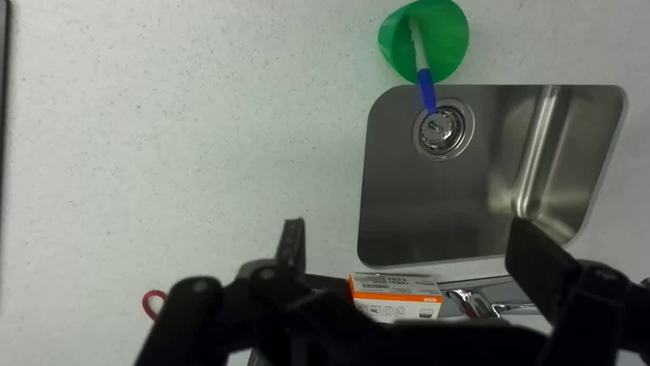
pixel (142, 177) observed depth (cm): 43.5
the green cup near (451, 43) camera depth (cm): 38.1
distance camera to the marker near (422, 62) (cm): 37.2
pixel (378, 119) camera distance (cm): 48.9
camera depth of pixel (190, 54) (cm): 39.4
